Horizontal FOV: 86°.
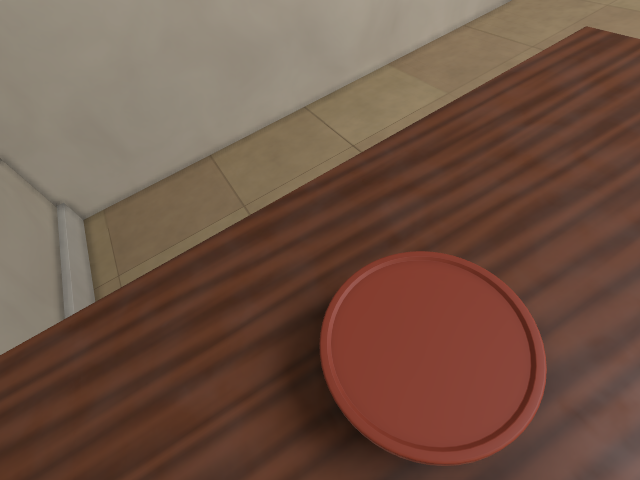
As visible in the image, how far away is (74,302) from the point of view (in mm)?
1252

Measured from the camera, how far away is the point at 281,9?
1.61 metres

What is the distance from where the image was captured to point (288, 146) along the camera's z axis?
1.79 m

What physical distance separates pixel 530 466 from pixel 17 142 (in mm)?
1896

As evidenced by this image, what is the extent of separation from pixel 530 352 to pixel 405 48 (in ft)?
7.55

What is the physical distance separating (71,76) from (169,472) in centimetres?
165.1

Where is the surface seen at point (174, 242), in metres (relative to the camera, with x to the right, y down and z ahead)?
(-0.639, 0.011, 1.518)

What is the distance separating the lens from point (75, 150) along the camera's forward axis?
1.54m

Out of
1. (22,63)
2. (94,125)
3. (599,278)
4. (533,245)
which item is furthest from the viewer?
(94,125)

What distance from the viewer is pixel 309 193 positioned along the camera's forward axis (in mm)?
368

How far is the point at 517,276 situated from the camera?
0.27 metres

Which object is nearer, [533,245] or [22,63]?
[533,245]

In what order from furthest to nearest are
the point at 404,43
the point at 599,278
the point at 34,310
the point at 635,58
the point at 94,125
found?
1. the point at 404,43
2. the point at 94,125
3. the point at 34,310
4. the point at 635,58
5. the point at 599,278

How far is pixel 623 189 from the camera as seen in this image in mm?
294

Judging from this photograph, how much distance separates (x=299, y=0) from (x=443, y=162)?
1.66 metres

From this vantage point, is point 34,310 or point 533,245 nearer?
point 533,245

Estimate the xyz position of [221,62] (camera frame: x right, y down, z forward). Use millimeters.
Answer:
(-461, -831, 1618)

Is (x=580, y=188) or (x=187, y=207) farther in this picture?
(x=187, y=207)

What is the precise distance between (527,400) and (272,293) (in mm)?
196

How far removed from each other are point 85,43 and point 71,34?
0.05m

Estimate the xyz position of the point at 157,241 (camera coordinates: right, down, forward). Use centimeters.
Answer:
(-72.5, 0.7, 154.3)

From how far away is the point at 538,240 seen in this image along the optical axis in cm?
28.0

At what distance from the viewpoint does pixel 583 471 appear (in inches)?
7.45
